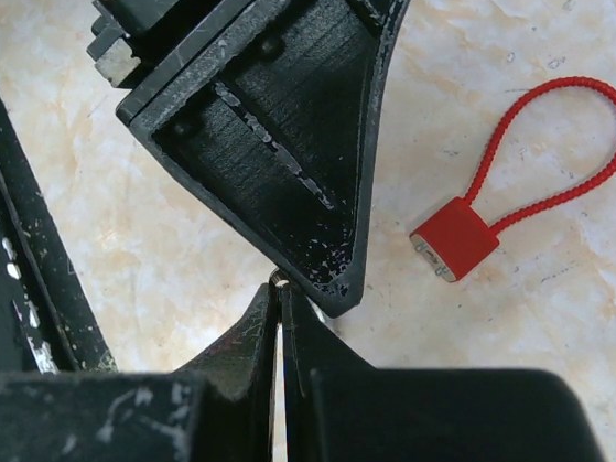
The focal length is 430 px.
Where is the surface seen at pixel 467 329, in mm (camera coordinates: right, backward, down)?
(84, -229, 52)

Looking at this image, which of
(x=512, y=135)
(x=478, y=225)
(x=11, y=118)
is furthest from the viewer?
(x=11, y=118)

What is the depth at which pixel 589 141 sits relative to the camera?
9.49 inches

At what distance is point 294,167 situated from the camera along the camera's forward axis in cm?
12.0

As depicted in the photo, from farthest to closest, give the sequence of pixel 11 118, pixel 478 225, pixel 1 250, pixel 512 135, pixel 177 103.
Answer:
pixel 11 118 > pixel 1 250 > pixel 512 135 > pixel 478 225 > pixel 177 103

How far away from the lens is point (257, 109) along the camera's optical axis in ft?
0.365

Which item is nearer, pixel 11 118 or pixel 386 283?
pixel 386 283

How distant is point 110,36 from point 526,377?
0.100 m

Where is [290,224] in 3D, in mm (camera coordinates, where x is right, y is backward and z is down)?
(-5, -128, -2)

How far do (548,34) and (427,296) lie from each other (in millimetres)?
170

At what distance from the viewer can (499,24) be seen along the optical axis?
26.1 centimetres

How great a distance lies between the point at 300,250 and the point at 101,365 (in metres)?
0.183

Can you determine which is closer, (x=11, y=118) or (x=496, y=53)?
(x=496, y=53)

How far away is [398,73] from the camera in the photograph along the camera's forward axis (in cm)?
26.2

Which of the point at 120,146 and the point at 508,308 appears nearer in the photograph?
the point at 508,308

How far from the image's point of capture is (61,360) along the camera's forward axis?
252 mm

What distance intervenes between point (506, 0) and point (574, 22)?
4.1 cm

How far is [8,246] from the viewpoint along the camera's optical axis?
0.269m

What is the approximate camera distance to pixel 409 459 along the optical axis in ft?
0.100

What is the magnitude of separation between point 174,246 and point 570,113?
0.240m

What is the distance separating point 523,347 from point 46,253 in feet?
0.936

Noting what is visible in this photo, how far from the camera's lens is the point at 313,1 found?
0.100 meters

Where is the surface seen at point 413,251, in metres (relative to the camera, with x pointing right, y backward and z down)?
(0.058, -0.240, 0.012)
